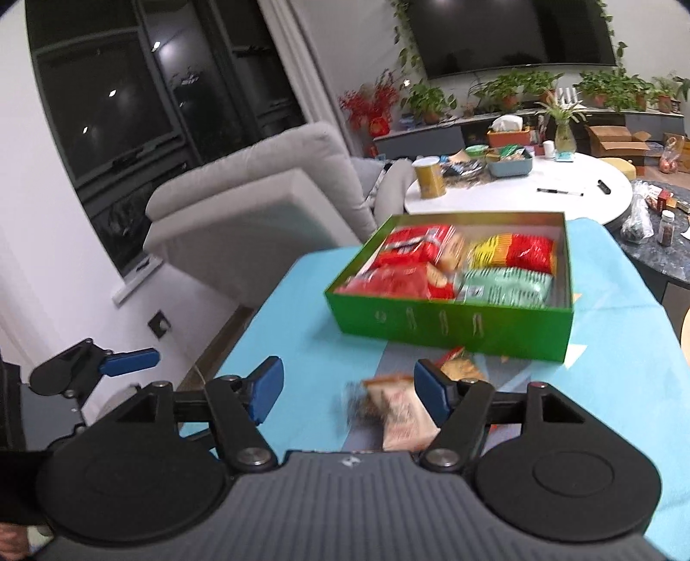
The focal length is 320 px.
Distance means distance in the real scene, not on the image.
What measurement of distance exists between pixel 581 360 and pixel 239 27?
2457 mm

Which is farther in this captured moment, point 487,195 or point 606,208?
point 487,195

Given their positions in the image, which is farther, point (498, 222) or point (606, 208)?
point (606, 208)

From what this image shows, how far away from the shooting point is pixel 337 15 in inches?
72.19

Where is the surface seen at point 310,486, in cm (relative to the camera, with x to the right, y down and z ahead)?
(-0.7, 3.4, 4.7)

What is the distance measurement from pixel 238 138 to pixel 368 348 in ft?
5.91

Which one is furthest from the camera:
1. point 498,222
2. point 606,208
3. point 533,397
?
point 606,208

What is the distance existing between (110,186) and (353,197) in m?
0.99

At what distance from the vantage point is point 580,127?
5.298ft

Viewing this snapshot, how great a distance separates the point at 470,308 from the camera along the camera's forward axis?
0.920 feet

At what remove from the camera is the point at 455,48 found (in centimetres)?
176.7

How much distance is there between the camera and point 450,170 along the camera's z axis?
3.302 ft

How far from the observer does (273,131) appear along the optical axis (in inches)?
77.64

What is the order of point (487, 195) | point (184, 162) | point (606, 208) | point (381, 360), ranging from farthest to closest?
point (184, 162) → point (487, 195) → point (606, 208) → point (381, 360)

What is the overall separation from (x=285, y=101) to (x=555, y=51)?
2088mm

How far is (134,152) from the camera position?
3.360ft

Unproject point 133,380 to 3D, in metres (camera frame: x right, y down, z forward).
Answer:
(-0.792, 0.345, 0.947)

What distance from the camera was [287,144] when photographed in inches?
23.86

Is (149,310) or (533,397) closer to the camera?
(533,397)

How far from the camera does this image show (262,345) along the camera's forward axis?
1.475ft

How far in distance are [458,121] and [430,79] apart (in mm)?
405

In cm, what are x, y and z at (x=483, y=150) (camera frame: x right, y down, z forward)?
(51.5, -52.4, 107.4)

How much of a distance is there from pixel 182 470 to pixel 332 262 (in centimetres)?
54.3
